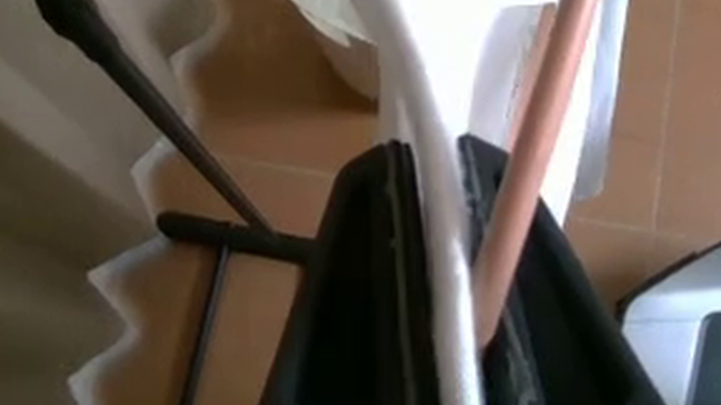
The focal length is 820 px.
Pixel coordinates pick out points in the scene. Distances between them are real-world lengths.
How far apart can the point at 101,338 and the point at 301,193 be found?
39.1 centimetres

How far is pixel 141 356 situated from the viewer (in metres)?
1.30

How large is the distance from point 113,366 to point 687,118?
1.00 meters

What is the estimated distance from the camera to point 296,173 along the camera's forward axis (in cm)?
136.3

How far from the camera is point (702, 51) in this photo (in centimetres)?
133.2

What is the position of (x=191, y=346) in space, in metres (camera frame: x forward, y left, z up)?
(1.294, 0.268, -0.229)

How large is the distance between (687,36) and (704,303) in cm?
55.5

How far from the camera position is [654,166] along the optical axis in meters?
1.29

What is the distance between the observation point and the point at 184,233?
4.371 ft

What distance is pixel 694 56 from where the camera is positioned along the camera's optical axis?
4.372 feet

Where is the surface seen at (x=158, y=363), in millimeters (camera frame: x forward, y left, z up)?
(1293, 320, -257)

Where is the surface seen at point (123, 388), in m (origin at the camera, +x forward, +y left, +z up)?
(1.287, 0.374, -0.296)

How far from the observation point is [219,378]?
4.176 feet

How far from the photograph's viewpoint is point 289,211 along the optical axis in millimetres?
1346

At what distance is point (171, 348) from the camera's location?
1.30 m
